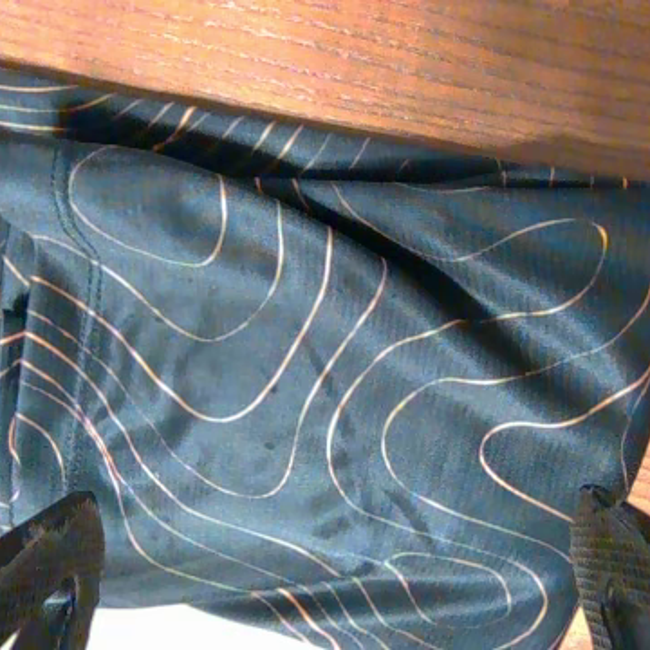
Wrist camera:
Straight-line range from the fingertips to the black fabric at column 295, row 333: 9.2 centimetres.
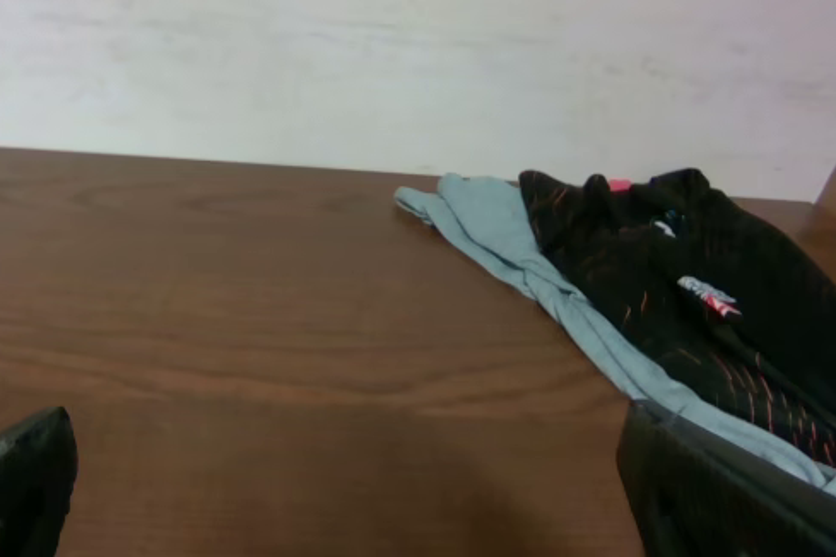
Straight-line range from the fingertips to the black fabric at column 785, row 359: 38.0 centimetres.
